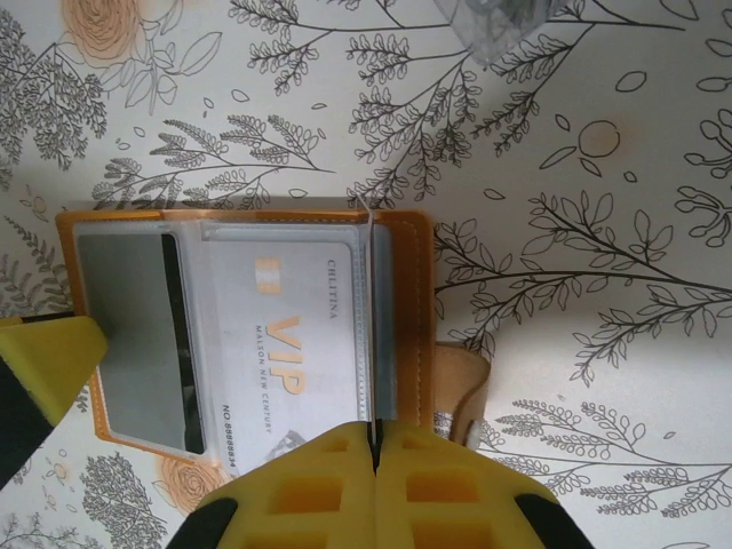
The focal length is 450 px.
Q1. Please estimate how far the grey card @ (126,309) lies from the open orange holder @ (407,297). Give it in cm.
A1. It's about 11.3 cm.

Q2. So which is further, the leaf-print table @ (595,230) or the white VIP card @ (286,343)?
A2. That's the white VIP card.

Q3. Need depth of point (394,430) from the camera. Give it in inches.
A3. Looks like 3.3 in.

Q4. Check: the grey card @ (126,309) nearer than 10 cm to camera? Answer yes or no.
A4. No.

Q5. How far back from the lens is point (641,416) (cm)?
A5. I'd say 11.8 cm.

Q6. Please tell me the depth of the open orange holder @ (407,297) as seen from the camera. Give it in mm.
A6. About 130 mm.

